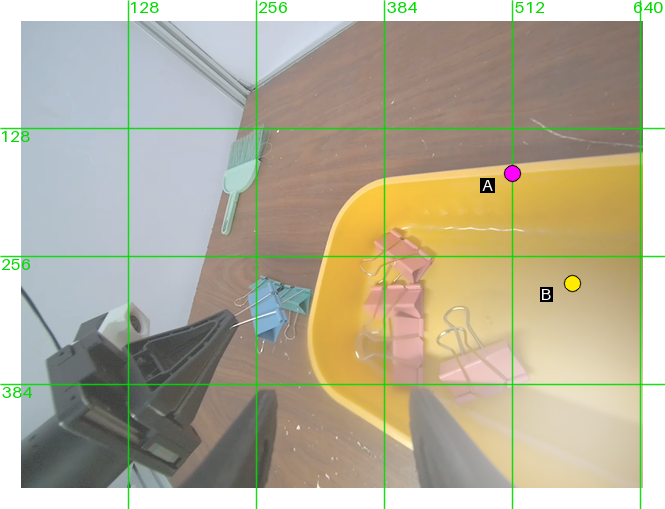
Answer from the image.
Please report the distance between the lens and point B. That's 17.8 centimetres.
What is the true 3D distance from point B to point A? roughly 8.5 centimetres
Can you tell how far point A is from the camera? Depth: 15.9 centimetres.
